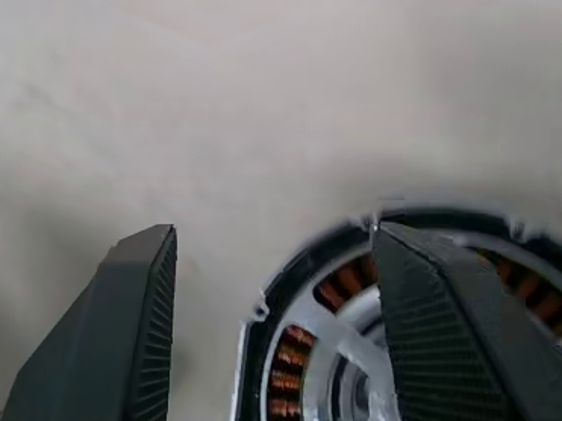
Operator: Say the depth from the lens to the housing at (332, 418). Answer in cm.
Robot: 12.6 centimeters
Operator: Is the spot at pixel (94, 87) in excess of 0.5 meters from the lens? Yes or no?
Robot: No
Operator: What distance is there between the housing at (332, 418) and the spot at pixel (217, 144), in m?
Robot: 0.094 meters
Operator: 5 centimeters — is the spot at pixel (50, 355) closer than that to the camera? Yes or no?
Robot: No
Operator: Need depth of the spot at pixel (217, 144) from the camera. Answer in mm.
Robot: 190 millimeters
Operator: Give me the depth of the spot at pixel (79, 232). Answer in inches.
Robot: 7.4 inches
